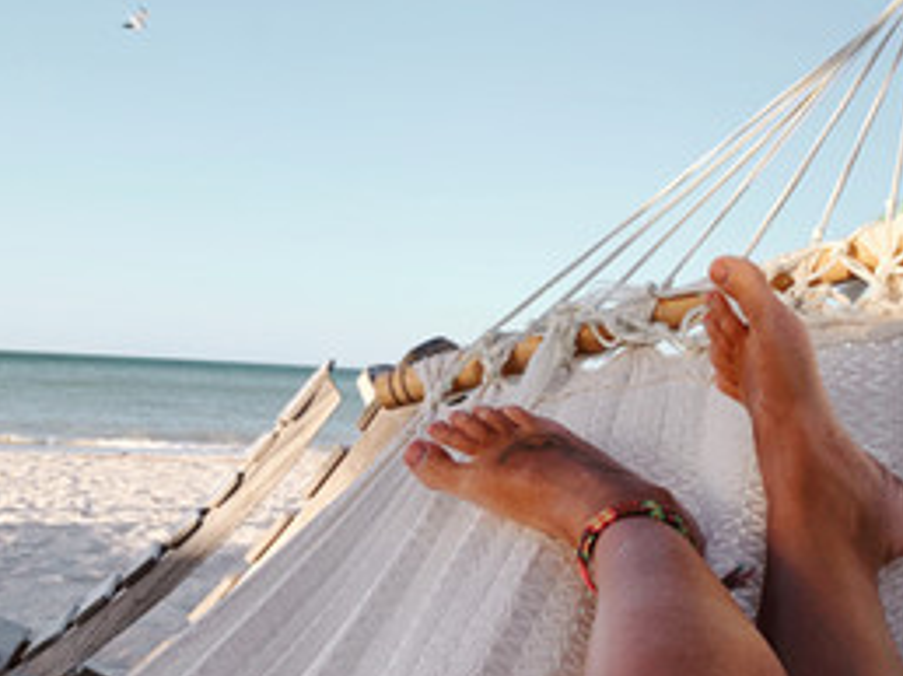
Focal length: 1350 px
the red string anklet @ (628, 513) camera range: 0.96 meters.
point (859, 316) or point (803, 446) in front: Point (803, 446).
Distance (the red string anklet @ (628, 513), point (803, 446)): 0.16 meters.
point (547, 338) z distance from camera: 1.33 meters.
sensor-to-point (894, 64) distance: 1.49 meters.
